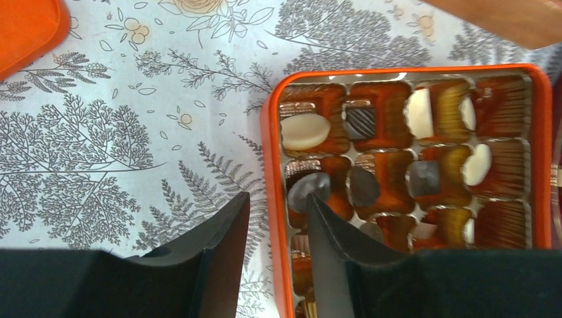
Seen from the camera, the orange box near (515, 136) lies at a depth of 19.6 cm.
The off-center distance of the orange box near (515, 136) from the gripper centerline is 16.5 cm right.
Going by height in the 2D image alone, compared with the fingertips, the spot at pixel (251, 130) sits higher.
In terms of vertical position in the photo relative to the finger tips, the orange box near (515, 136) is further up.
